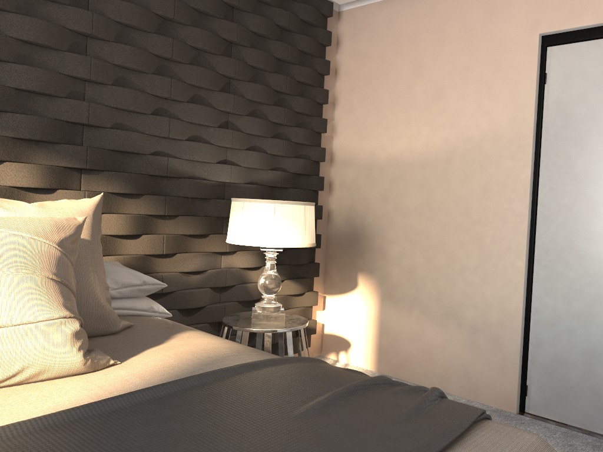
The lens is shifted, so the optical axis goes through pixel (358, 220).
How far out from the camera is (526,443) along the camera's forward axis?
1.19 m

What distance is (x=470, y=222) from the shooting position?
10.0 feet

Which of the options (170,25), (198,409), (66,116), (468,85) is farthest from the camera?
(468,85)

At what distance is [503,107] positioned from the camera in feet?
9.66

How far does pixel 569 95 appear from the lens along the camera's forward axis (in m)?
2.77

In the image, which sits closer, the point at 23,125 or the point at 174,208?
the point at 23,125

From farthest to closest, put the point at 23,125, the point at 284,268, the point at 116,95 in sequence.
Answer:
the point at 284,268 → the point at 116,95 → the point at 23,125

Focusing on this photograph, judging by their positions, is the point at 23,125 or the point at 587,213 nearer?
the point at 23,125

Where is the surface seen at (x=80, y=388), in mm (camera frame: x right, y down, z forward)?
(-662, 398, 1233)

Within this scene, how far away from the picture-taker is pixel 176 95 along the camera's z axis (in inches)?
104

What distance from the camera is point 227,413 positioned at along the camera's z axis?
1.09m

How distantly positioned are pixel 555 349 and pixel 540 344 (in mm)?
81

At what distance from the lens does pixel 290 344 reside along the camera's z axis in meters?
2.58

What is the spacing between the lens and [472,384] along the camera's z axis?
3036mm

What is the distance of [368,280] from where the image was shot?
353cm

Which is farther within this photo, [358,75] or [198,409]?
[358,75]

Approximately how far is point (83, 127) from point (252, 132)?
95 centimetres

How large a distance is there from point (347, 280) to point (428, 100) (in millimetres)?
1343

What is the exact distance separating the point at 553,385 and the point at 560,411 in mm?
133

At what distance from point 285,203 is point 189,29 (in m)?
1.08

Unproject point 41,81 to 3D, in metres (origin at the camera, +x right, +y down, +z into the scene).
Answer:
(-1.32, -0.58, 2.15)

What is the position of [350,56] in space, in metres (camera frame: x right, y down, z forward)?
(-0.05, -1.16, 3.66)

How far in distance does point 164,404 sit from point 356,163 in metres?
2.65
